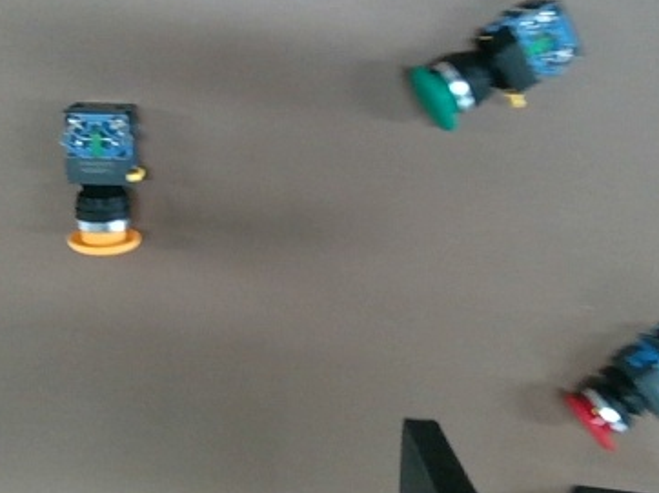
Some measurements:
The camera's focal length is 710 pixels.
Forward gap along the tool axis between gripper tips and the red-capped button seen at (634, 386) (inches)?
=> About 9.5 inches
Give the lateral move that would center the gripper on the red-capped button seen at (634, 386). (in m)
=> Right 0.244 meters
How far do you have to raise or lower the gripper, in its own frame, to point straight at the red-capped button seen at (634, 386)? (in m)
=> Down 0.094 meters
